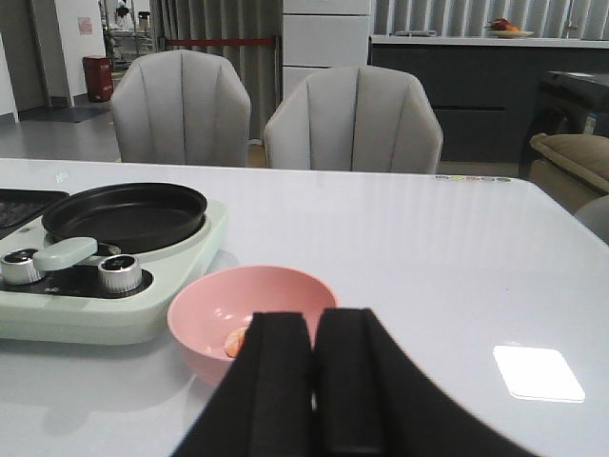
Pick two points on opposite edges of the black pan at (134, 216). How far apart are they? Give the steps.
Real span ≈ 16.1 cm
Edge pixels: (43, 218), (204, 218)
Span in pixels = 204 − 43 = 161 px
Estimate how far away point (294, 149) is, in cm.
131.2
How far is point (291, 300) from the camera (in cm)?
41.7
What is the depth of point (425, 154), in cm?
121.7
